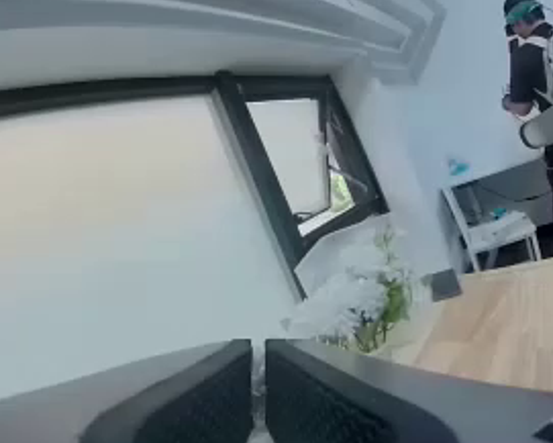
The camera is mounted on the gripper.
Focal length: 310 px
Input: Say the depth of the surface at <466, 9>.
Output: 184.1cm
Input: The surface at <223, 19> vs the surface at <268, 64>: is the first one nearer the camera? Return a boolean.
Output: True
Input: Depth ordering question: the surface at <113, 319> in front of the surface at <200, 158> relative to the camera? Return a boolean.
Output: True
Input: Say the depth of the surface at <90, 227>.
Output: 85.0cm
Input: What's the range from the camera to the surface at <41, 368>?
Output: 67.7cm
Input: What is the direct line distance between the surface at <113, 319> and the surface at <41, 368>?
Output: 24.9cm
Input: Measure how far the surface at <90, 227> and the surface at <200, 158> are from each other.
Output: 51.0cm
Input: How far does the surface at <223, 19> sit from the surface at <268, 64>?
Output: 40.9cm
